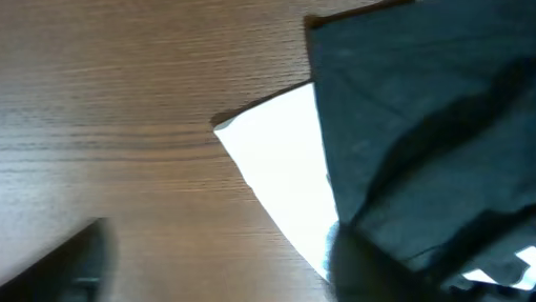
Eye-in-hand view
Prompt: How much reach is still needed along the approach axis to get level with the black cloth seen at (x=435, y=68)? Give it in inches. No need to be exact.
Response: 4 in

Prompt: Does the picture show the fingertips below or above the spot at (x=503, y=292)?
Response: above

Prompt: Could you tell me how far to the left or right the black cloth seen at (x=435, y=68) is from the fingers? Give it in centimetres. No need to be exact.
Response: 12 cm right

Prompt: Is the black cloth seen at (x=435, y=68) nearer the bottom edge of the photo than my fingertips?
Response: no

